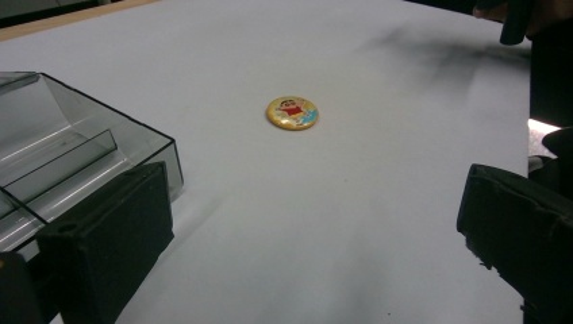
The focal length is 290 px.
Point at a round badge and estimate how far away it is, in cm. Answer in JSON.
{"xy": [291, 111], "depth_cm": 25.0}
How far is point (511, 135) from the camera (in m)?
0.258
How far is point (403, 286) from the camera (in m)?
0.154
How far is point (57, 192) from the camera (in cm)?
17.3
